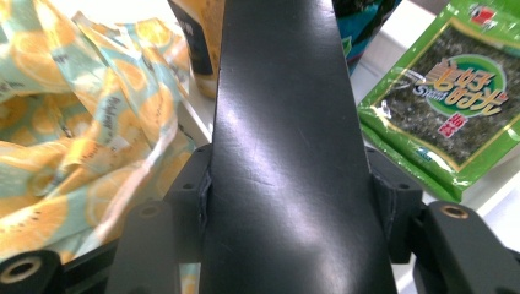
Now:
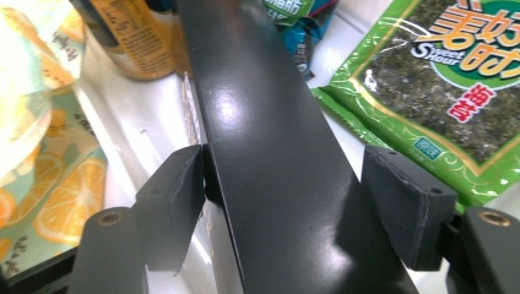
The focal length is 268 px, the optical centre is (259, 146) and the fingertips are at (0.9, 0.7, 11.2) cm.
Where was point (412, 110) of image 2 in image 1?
[414, 129]
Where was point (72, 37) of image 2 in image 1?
[182, 67]
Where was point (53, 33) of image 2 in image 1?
[169, 64]
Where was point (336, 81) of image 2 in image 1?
[361, 108]
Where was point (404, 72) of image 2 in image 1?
[408, 104]
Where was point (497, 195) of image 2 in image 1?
[471, 185]
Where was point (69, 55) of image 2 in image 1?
[179, 79]
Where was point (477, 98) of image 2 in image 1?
[456, 122]
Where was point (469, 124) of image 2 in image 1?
[451, 138]
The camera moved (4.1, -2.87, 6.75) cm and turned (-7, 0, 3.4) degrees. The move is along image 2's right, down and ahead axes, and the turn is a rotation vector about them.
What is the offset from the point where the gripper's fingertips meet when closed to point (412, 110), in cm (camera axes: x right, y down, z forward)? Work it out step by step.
Same point in image 1: (414, 129)
Lens distortion: small
Without the rotation = (414, 129) rotated by (7, 0, -3.4) degrees = (414, 86)
Disparity in y = 86 - 110 = -24 px
Pixels from centre = 86 - 146 = -60 px
Depth = (focal length * move down - pixels from centre * move ahead) / disparity = (268 * (-2.87) - (-60) * 6.75) / (-24) = (-769.16 - (-405)) / (-24) = -364.16 / (-24) = 15.2 cm
Right of the camera = (x - centre x) * depth / focal length = (412 - 259) * 15.2 / 268 = 8.7 cm
Down from the camera = (y - centre y) * depth / focal length = (110 - 146) * 15.2 / 268 = -2.0 cm
From the fingertips = (right, down, depth) - fingertips = (8.7, -2.0, 15.2) - (0.9, 0.7, 11.2) = (7.8, -2.7, 4.0) cm
Would closing now pinch that exact spot? no
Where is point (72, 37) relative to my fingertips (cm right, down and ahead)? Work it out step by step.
Same point in image 1: (182, 67)
Lens distortion: small
Without the rotation = (182, 67) rotated by (7, 0, -3.4) degrees = (173, 35)
Disparity in x = 173 - 72 = 101 px
Pixels from centre = 173 - 259 = -86 px
Depth = (focal length * move right - pixels from centre * move ahead) / disparity = (268 * 4.1 - (-86) * 6.75) / 101 = (1098.8 - (-580.5)) / 101 = 1679.3 / 101 = 16.6 cm
Right of the camera ≈ -11.7 cm
Down from the camera ≈ -6.9 cm
From the fingertips = (right, down, depth) - fingertips = (-11.7, -6.9, 16.6) - (0.9, 0.7, 11.2) = (-12.6, -7.6, 5.4) cm
Would closing now pinch that exact spot? no
